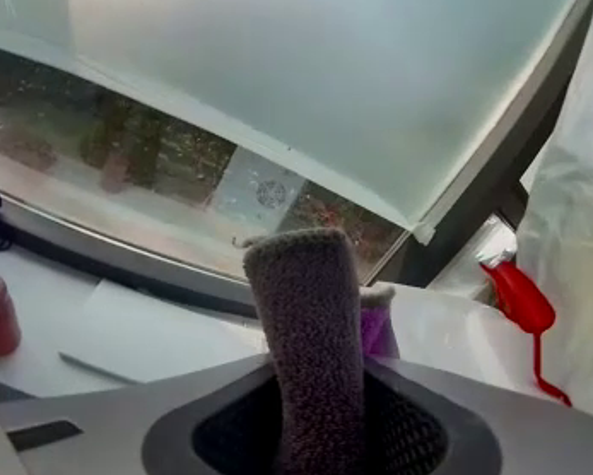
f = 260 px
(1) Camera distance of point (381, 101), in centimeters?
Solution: 49.4cm
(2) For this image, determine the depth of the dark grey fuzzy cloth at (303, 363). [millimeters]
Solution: 79mm
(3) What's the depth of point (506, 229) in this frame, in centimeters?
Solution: 85.1cm
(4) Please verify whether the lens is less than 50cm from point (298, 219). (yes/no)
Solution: No
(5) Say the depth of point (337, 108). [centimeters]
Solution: 49.2cm
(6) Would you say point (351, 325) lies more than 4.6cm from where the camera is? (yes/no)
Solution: Yes
